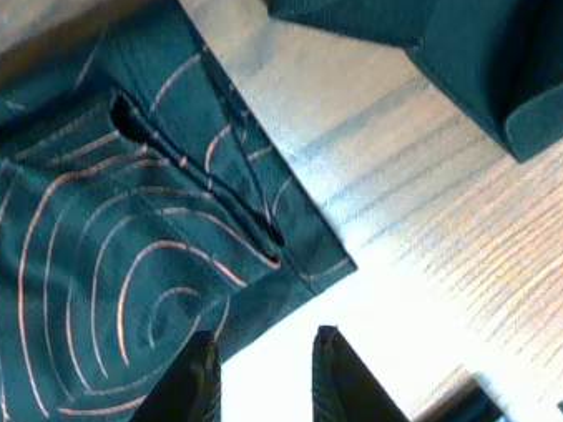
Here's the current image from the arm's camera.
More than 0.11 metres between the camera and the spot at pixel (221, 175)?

yes

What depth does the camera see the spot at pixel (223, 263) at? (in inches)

7.8 inches

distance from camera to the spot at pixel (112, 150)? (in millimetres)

170 millimetres

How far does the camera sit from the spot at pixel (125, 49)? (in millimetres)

158 millimetres

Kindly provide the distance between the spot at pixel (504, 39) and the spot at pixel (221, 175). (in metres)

0.111 metres

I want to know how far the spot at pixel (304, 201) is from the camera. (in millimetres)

202 millimetres

